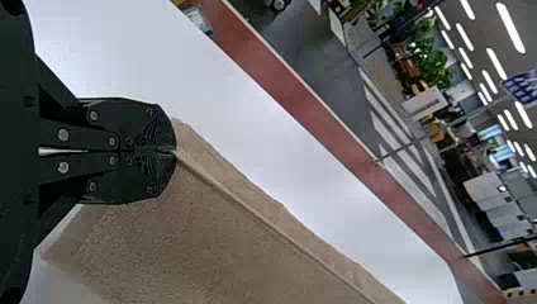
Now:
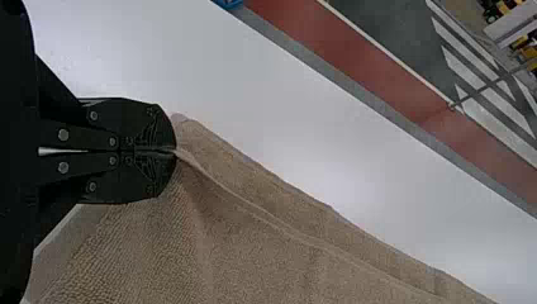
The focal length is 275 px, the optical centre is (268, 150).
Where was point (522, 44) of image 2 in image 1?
[428, 121]
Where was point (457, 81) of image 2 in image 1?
[380, 141]
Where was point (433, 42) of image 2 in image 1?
[363, 106]
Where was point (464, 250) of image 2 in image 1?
[374, 252]
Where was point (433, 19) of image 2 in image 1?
[365, 88]
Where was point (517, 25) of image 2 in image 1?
[425, 105]
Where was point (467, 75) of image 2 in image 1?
[388, 137]
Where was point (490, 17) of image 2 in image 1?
[407, 95]
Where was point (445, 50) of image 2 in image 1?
[372, 114]
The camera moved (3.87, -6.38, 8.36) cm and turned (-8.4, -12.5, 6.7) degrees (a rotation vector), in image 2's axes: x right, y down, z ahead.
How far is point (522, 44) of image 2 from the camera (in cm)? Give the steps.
Match in image 1: (428, 121)
Lens distortion: small
Corrected for the turn = (428, 121) rotated by (8.4, 12.5, -6.7) degrees = (521, 43)
Disparity in x = 521 − 522 = -1 px, too small to triangulate
Depth ≈ 639.7 cm
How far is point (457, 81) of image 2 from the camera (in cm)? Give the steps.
Match in image 1: (380, 141)
Lens distortion: small
Corrected for the turn = (380, 141) rotated by (8.4, 12.5, -6.7) degrees = (457, 77)
Disparity in y = 77 − 81 = -4 px, too small to triangulate
Depth ≈ 371.9 cm
